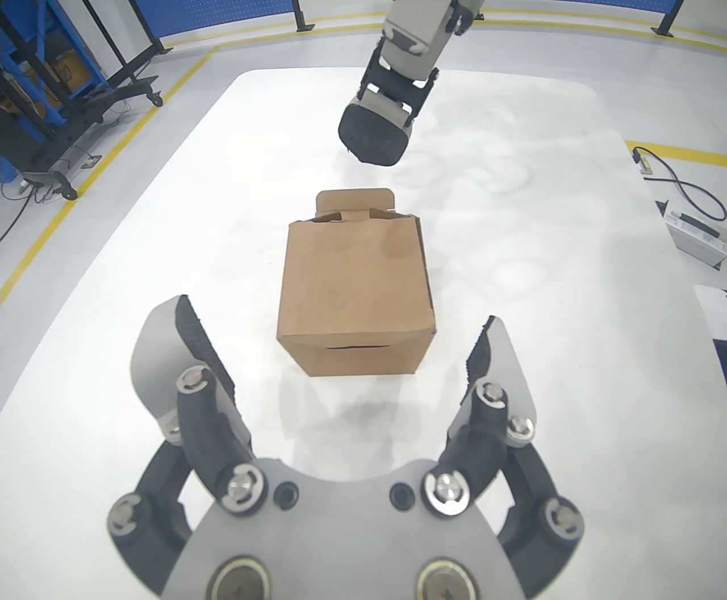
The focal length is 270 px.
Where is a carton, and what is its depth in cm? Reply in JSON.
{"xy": [355, 283], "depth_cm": 14.2}
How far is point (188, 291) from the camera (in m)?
0.255
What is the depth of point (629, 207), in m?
0.263
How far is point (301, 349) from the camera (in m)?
0.150
